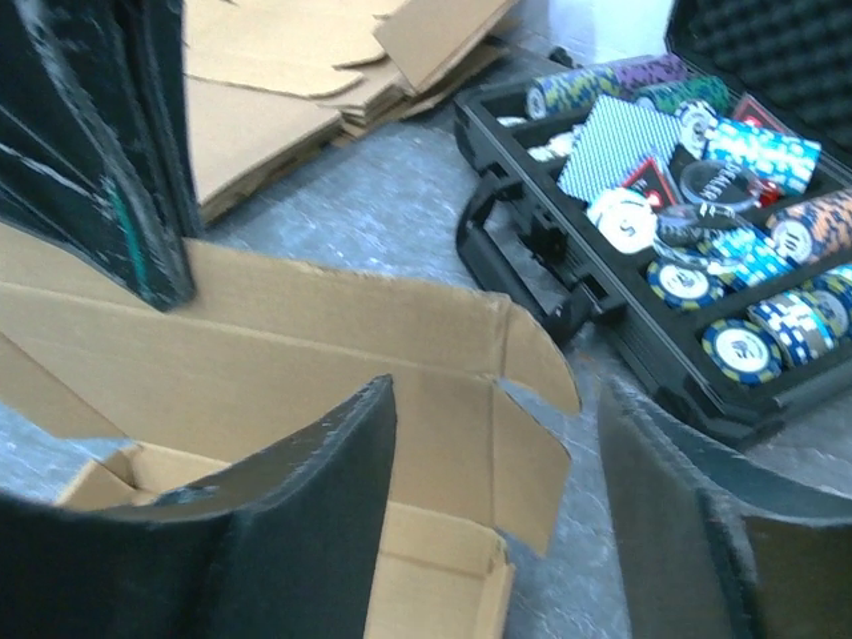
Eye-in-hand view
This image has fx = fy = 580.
### If the camera were level and pointing due north, would the brown corrugated-cardboard box at (200, 380) be toward the west or east?
West.

### To tow the brown corrugated-cardboard box at (200, 380) further from the centre of the photo, which side of it should the rope be tied to, left or right?
Left.

